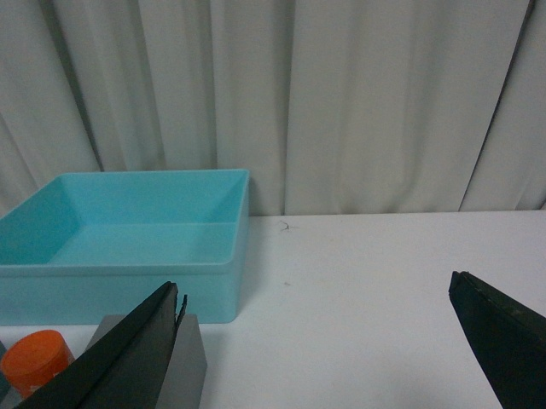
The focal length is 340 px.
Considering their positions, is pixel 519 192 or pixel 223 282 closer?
pixel 223 282

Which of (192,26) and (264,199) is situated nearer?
(192,26)

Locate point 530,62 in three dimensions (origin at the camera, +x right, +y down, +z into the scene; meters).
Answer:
(0.350, -0.199, 0.459)

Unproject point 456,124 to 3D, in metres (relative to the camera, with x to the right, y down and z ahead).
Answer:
(0.281, -0.129, 0.518)

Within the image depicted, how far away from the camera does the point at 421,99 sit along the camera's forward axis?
0.51 m

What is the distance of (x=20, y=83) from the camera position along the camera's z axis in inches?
18.93

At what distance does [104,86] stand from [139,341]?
1.707 ft

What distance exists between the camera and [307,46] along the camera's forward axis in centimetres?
44.7

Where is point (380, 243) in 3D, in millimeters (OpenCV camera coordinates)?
(172, 56, 544)

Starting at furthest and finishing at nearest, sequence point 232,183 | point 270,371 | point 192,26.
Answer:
point 232,183, point 192,26, point 270,371

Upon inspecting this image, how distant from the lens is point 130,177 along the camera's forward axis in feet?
1.82

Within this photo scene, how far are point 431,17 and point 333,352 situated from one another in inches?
17.68

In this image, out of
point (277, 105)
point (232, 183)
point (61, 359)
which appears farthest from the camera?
point (232, 183)

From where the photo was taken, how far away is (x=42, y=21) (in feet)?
1.47

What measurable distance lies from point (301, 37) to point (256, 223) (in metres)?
0.30

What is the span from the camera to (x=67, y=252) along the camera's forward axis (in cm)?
53.4

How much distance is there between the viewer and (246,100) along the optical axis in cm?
49.7

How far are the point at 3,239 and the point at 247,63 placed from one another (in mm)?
399

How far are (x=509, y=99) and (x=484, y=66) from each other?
0.221 feet

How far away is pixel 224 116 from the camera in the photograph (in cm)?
50.6

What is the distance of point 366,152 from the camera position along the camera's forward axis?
1.820 ft

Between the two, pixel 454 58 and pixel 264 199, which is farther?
pixel 264 199

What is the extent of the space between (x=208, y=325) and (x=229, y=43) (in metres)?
0.36
